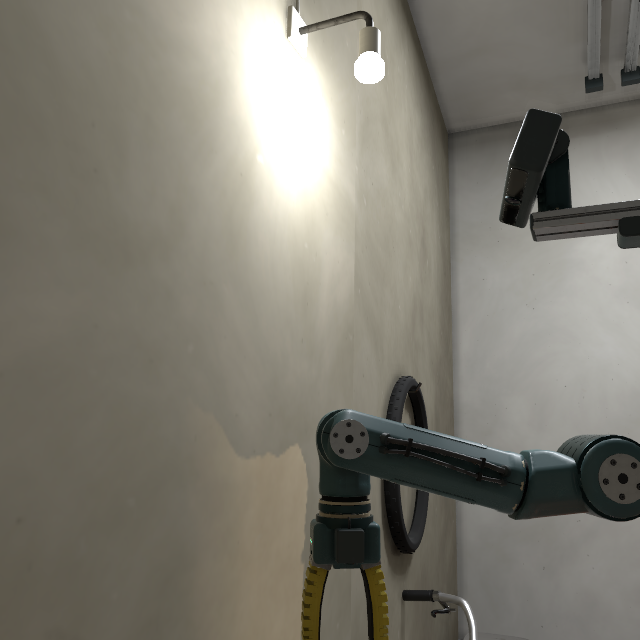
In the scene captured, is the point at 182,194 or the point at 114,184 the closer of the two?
the point at 114,184

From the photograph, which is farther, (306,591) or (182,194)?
(182,194)

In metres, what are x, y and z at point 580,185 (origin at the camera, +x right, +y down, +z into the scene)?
(1.252, -0.646, 2.854)

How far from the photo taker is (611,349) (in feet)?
8.764

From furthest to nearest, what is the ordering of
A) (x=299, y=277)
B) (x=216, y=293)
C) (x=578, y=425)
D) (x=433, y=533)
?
(x=578, y=425), (x=433, y=533), (x=299, y=277), (x=216, y=293)

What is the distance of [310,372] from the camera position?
1138mm

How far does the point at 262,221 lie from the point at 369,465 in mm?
499

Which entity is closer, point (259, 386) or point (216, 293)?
point (216, 293)

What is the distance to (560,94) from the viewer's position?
2.795 metres

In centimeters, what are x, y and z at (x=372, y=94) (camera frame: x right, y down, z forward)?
(14.5, -62.1, 163.6)

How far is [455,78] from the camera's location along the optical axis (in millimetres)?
2687

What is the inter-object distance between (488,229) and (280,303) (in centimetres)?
220.4

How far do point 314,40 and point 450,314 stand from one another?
1.911 meters

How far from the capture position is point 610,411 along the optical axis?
2629mm

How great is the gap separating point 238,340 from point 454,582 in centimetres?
223.3

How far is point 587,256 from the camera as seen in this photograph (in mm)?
2783

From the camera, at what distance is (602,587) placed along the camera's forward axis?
99.29 inches

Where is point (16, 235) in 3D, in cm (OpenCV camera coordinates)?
(-28.5, -7.9, 55.8)

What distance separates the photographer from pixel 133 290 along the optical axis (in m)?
0.700

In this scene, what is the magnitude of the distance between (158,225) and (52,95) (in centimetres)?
19.3

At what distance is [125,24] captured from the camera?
714 millimetres

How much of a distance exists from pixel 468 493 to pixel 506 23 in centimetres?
222.3

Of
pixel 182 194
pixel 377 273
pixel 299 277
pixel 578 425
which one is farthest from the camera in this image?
pixel 578 425
